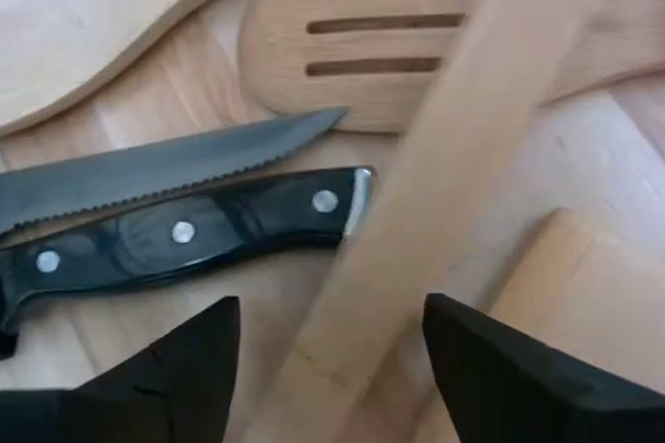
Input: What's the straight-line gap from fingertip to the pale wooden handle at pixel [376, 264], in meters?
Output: Approx. 0.016 meters.
